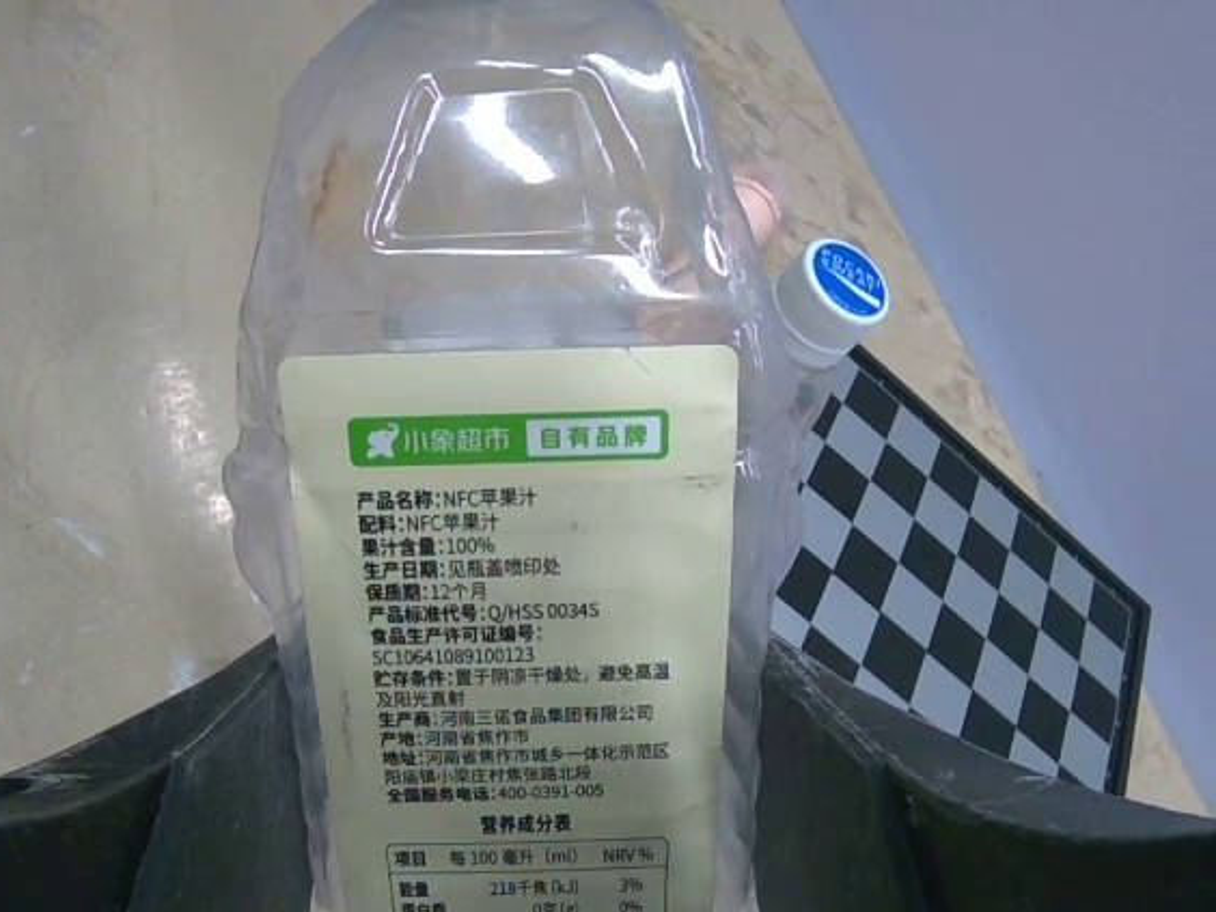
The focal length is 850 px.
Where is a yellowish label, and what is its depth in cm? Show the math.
Location: (514, 516)
Edges: (318, 691), (723, 691)
Size in pixels = 723 − 318 = 405 px
Actual size ≈ 4.9 cm
Distance from the camera = focal length × actual size / size in pixels = 850 × 4.9 / 405 = 10.3 cm
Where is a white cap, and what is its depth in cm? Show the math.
Location: (831, 292)
Edges: (788, 337), (870, 258)
Size in pixels = √((870 − 788)² + (337 − 258)²) = 114 px
Actual size ≈ 3.3 cm
Distance from the camera = focal length × actual size / size in pixels = 850 × 3.3 / 114 = 24.6 cm
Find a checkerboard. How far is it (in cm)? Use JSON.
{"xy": [936, 587], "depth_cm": 48.2}
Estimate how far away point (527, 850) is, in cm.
10.9
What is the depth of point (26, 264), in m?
0.353
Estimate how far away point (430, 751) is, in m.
0.104
